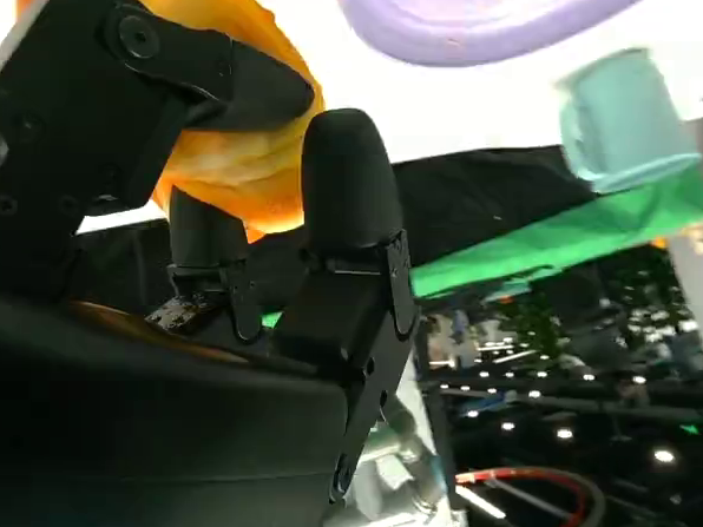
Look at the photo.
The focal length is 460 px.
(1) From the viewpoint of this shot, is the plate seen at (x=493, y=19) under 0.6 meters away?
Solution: yes
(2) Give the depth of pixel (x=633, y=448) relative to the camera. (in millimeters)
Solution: ~4309 millimeters
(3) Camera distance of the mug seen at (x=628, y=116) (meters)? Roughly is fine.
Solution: ~0.36 meters
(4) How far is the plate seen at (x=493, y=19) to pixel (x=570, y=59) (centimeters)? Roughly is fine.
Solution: ~13 centimeters
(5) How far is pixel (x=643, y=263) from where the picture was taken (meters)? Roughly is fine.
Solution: ~3.75 meters
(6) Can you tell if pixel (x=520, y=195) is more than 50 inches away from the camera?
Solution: no
